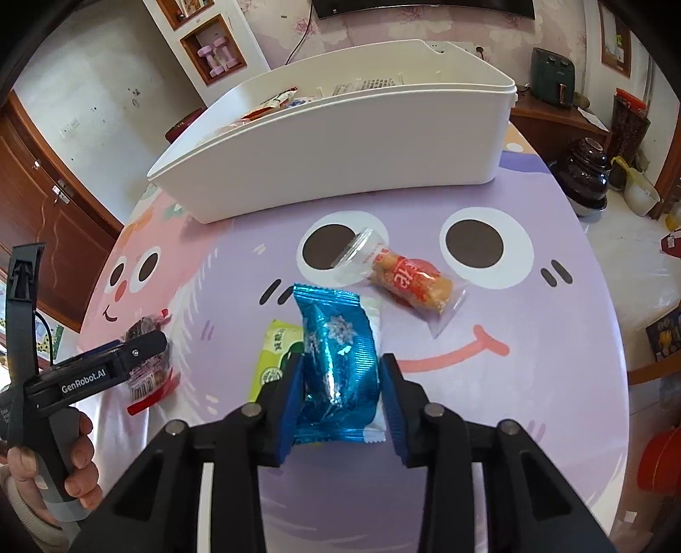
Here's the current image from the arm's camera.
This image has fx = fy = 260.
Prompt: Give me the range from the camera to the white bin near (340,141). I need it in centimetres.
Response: Close to 15.0 centimetres.

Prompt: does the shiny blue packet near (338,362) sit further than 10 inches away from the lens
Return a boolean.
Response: False

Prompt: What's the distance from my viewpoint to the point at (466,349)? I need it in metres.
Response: I'd estimate 0.126 metres.

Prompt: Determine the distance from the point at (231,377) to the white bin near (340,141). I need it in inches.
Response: 6.8 inches or so.

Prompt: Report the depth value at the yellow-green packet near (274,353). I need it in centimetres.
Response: Around 13.7 centimetres.

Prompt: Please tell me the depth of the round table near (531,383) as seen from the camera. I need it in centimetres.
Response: The camera is 10.5 centimetres from the round table near (531,383).

